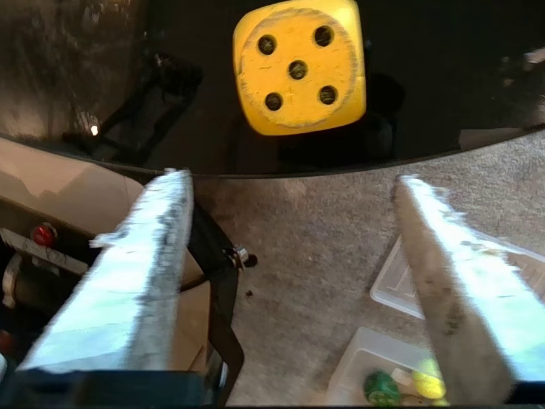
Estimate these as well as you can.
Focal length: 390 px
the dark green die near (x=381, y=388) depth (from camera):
73.1 centimetres.
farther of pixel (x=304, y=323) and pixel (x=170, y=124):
Pixel (x=304, y=323).
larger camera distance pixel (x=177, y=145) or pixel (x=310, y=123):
Pixel (x=177, y=145).
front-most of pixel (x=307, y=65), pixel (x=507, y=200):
Pixel (x=307, y=65).
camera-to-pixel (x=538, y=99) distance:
15.9 centimetres.
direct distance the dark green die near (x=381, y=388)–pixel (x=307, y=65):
72.1 centimetres.
